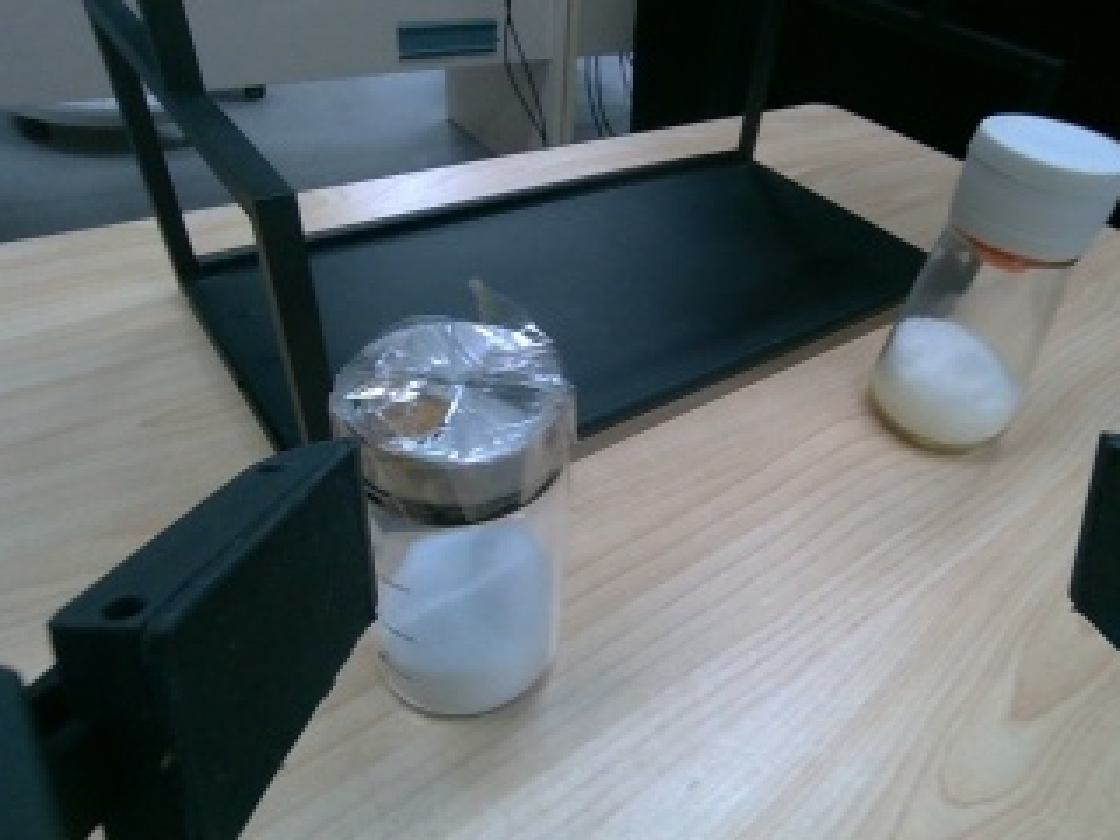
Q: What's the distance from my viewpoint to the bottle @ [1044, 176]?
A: About 25.8 centimeters
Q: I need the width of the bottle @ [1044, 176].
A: About 5.2 centimeters
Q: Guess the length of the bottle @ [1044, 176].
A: About 13.8 centimeters
